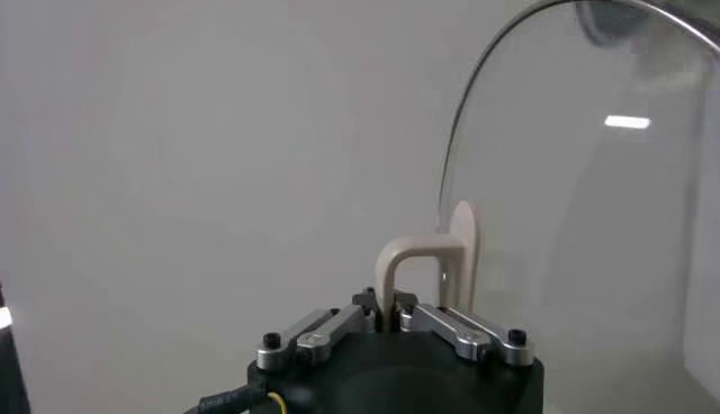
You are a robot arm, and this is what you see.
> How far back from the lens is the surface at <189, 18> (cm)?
Around 66.9 centimeters.
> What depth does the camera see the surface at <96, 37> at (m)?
Around 0.731 meters.
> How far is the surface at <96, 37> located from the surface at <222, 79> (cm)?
Around 29.6 centimeters.
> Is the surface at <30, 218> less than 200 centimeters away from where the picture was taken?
Yep.
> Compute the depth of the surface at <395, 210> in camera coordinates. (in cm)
Around 64.6 centimeters.
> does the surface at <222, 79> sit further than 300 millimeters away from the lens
Yep.
